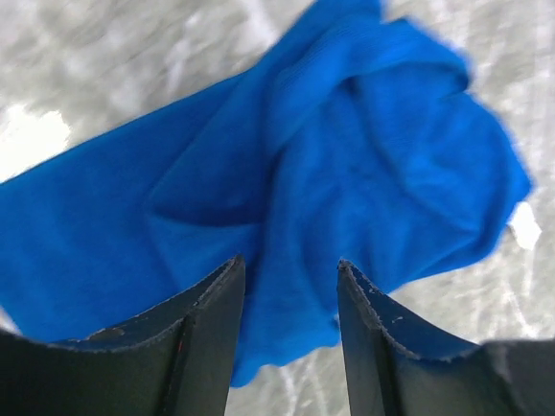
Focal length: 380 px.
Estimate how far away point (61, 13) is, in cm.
16.4
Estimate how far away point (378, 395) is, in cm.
6.9
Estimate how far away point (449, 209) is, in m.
0.28
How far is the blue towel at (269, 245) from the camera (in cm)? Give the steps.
Real size ≈ 15.8 cm
Endpoints: (183, 100), (329, 345)
Size in pixels = √((329 − 183)² + (345 − 100)²) = 285 px
Depth = focal length × real size / size in pixels = 380 × 15.8 / 285 = 21.1 cm
